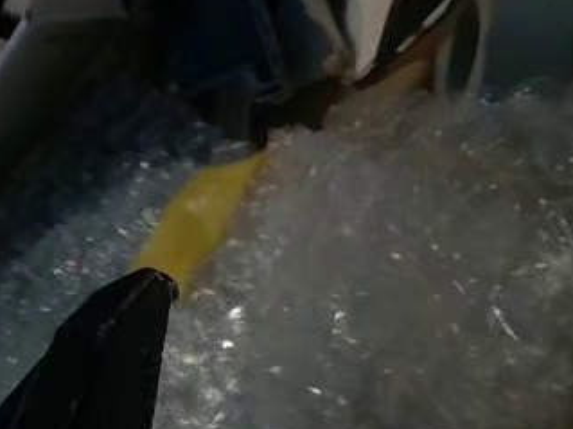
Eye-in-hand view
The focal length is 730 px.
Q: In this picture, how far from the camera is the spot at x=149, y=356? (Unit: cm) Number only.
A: 10.9
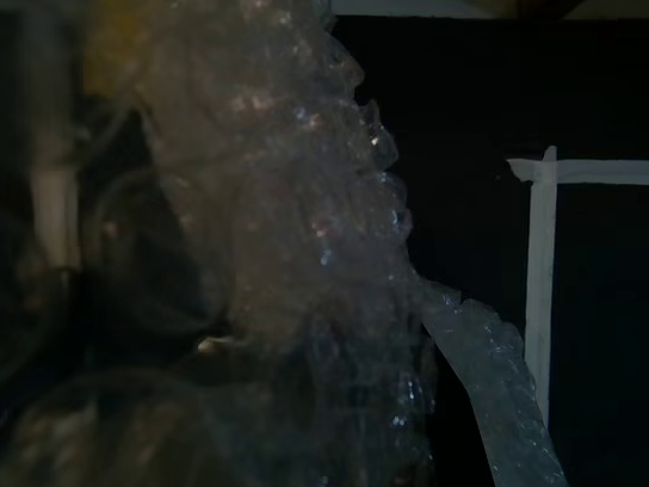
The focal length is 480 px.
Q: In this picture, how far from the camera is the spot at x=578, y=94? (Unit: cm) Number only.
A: 60.2
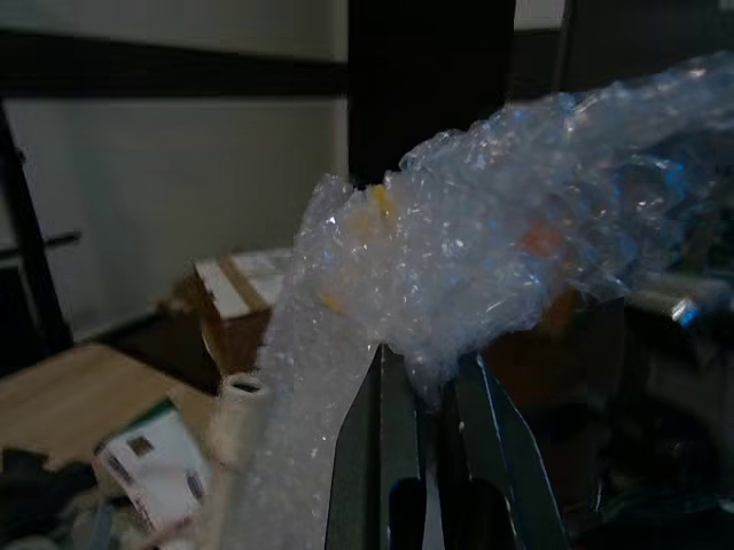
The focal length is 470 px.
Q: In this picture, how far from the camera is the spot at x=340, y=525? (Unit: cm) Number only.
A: 6.5
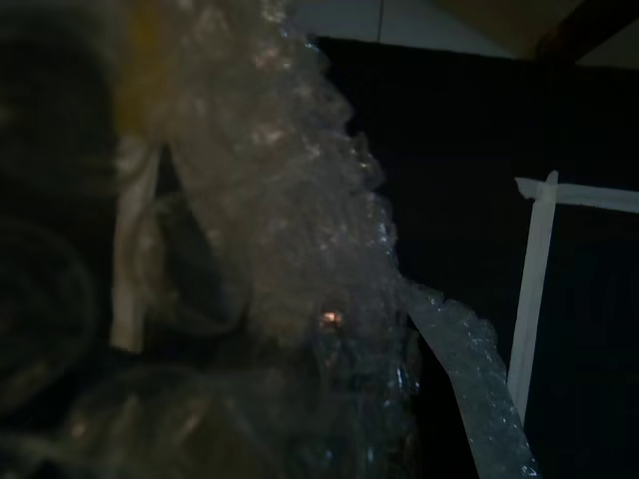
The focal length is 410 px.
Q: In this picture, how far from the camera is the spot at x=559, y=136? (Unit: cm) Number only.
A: 59.3
